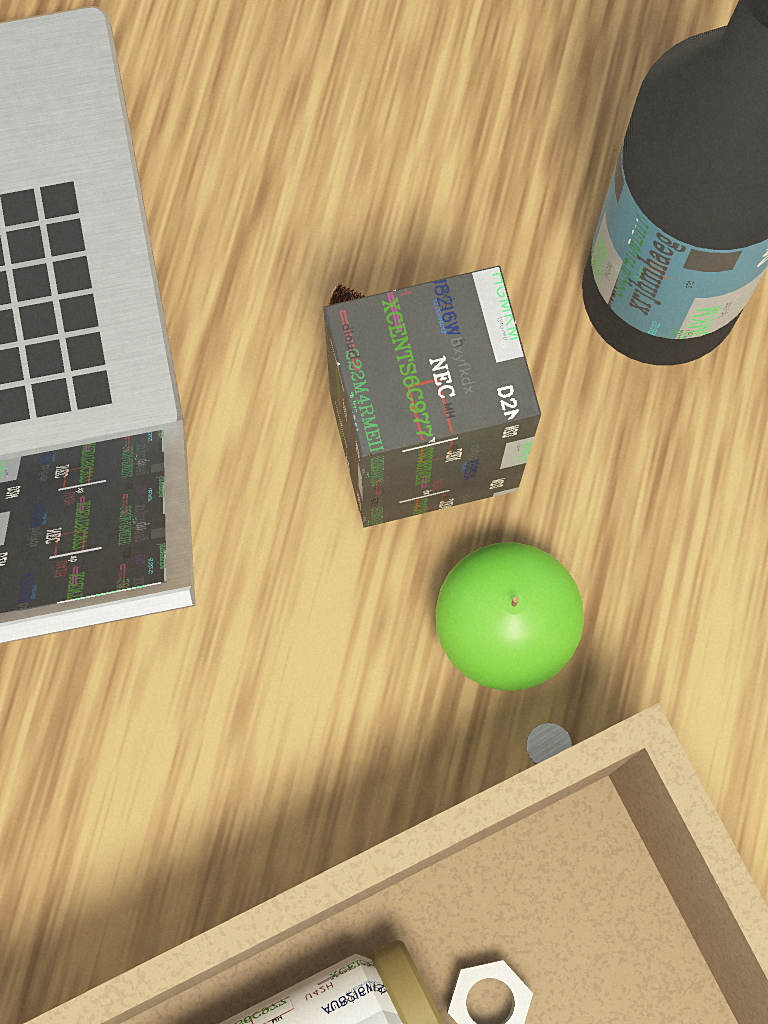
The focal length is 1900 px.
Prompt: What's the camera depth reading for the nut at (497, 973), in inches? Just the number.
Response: 31.8

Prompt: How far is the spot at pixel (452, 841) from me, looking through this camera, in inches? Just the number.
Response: 28.4

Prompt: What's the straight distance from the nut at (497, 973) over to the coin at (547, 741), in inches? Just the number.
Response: 4.1

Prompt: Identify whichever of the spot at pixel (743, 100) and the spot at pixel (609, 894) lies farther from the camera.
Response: spot at pixel (609, 894)

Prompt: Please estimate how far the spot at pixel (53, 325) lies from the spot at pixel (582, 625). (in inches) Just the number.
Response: 11.0

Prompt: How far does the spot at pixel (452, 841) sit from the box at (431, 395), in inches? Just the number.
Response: 6.9

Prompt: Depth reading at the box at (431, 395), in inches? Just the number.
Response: 29.6

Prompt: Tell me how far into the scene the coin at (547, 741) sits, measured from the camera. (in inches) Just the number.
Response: 33.4

